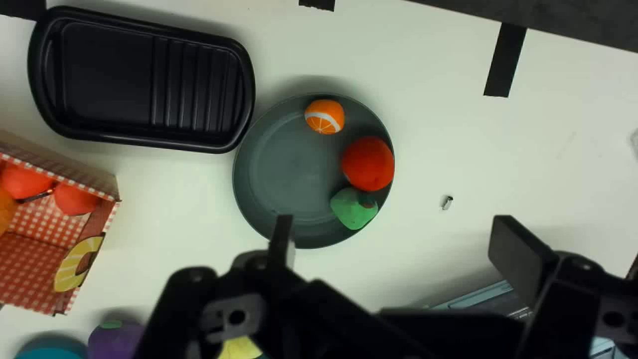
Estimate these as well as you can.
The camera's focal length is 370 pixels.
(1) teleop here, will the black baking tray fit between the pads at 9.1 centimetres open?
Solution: No.
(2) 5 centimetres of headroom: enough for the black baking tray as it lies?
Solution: Yes.
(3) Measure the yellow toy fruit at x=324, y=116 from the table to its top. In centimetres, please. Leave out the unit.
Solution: 5.6
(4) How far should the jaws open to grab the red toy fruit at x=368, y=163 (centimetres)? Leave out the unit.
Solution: 7.4
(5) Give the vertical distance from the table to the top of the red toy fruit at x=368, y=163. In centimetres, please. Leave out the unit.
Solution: 7.8
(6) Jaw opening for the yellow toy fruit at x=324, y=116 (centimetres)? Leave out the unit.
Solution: 5.5
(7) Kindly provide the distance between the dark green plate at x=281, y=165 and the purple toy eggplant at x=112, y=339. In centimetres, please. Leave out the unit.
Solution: 36.2
